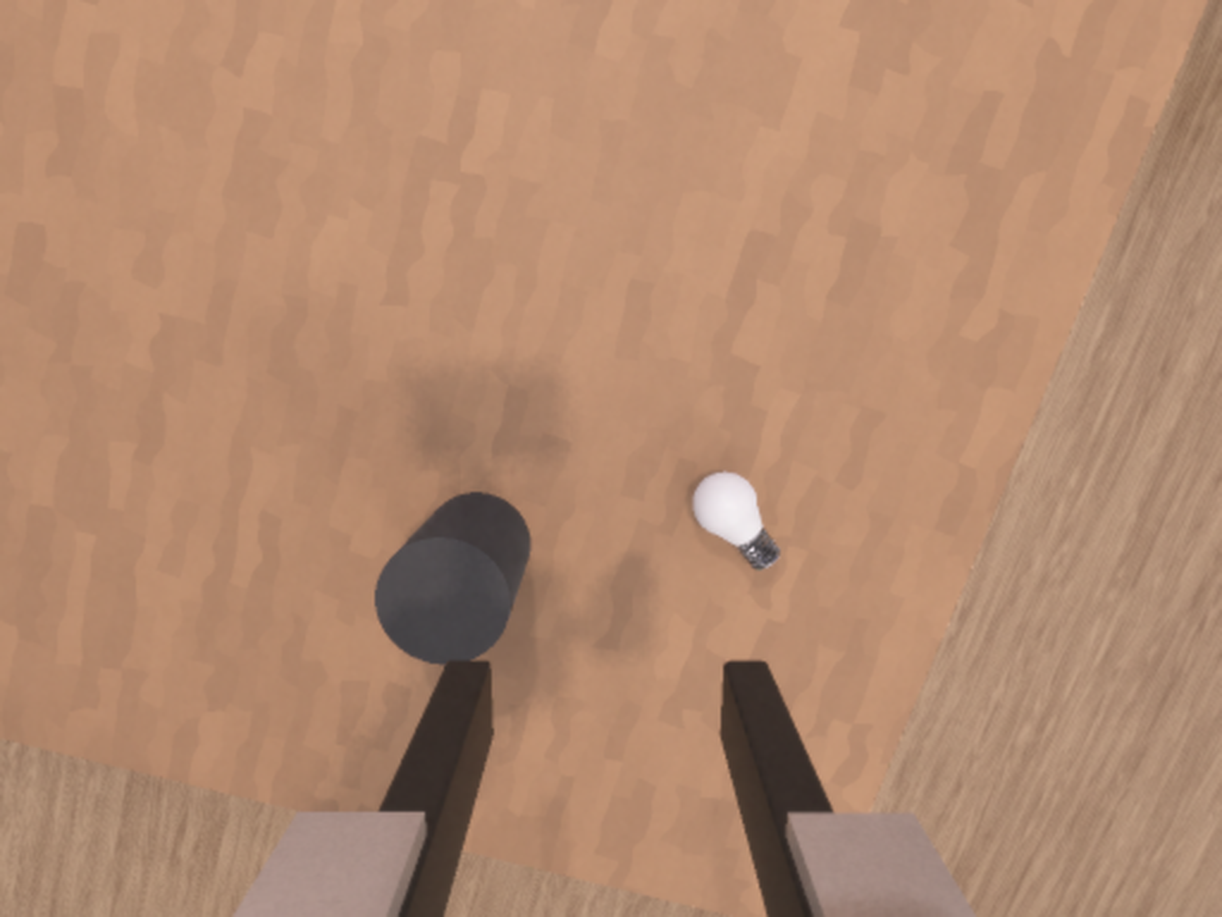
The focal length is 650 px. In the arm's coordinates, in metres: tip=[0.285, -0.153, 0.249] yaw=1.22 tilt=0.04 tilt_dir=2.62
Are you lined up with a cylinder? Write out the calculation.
Cylinder: at (454, 579)
Spot straight below the gripper: (605, 524)
Offset right in the picture ≈ -0.060 m
Offset up in the picture ≈ -0.001 m
Picture right, in the arm's axes = (cos(yaw), sin(yaw)) = (cos(1.22), sin(1.22)) = (0.344, 0.939)
Picture up, in the arm's axes = (-sin(yaw), cos(yaw)) = (-0.939, 0.344)
Move = offset right * picture right + offset up * picture up = -0.060 * (0.344, 0.939) + (-0.001) * (-0.939, 0.344) = (-0.020, -0.057) m
Target = tip + move = (0.285, -0.153) + (-0.020, -0.057) = (0.265, -0.210) m
Distance to move = sqrt((-0.020)^2 + (-0.057)^2) = 0.060 m
Lined up (within 0.02 m)? 0.060 >= 0.02, so no
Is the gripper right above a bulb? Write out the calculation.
Bulb: at (736, 517)
Spot straight below the gripper: (605, 524)
Offset right in the picture ≈ 0.060 m
Offset up in the picture ≈ 0.013 m
Picture right, in the arm's axes = (cos(yaw), sin(yaw)) = (cos(1.22), sin(1.22)) = (0.344, 0.939)
Picture up, in the arm's axes = (-sin(yaw), cos(yaw)) = (-0.939, 0.344)
Move = offset right * picture right + offset up * picture up = 0.060 * (0.344, 0.939) + 0.013 * (-0.939, 0.344) = (0.008, 0.061) m
Target = tip + move = (0.285, -0.153) + (0.008, 0.061) = (0.293, -0.092) m
Distance to move = sqrt(0.008^2 + 0.061^2) = 0.062 m
Lined up (within 0.02 m)? 0.062 >= 0.02, so no
